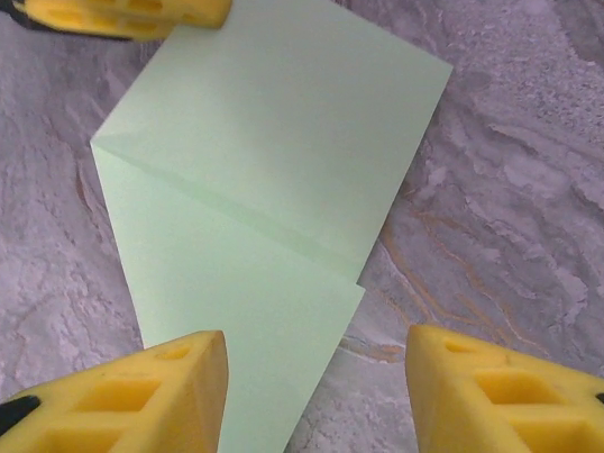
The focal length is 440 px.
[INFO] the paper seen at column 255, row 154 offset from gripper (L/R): Left 0.023 meters
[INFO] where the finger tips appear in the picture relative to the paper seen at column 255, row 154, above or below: Below
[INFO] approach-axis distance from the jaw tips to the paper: 0.093 meters
